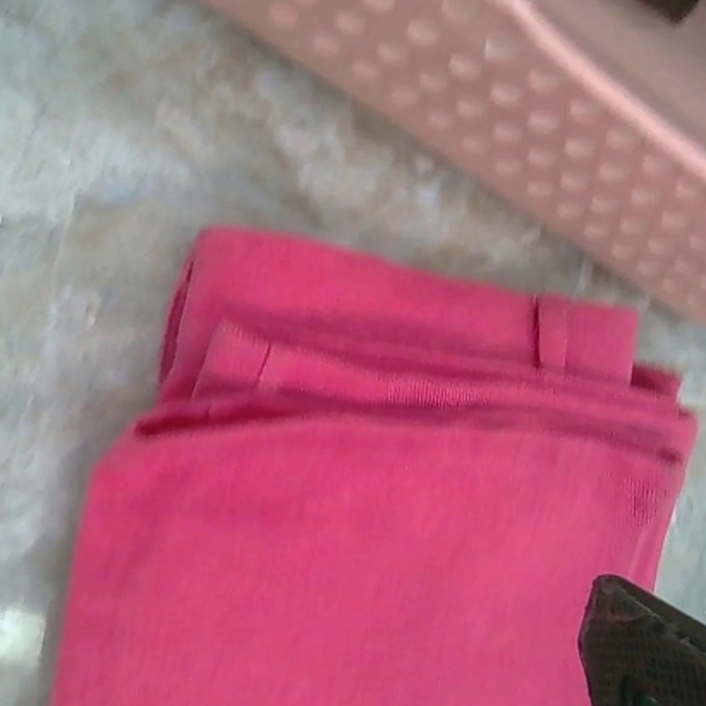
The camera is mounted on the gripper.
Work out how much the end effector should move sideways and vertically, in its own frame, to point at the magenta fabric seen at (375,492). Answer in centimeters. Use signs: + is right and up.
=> [+3.3, -5.4]
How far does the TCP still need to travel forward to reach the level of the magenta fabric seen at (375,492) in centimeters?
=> 10.5
